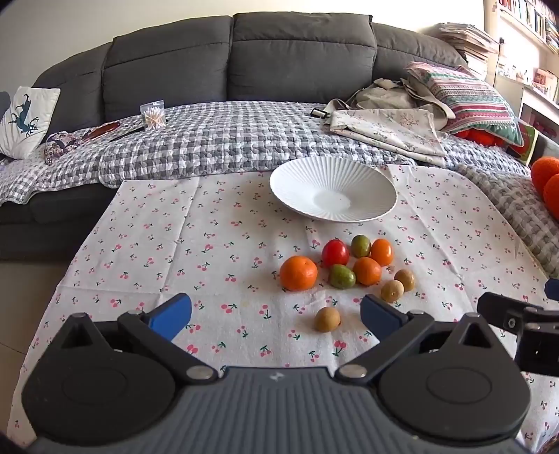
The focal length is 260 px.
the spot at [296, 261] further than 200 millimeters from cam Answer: Yes.
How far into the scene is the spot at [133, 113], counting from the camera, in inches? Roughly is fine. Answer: Depth: 35 inches.
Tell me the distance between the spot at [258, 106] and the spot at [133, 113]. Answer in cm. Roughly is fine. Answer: approx 54 centimeters
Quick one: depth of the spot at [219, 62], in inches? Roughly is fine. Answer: The camera is 33 inches from the spot at [219, 62].
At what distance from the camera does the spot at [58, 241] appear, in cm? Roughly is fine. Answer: The depth is 60 centimeters.
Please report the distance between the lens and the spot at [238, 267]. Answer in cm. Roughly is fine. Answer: The spot at [238, 267] sits about 34 centimeters away.
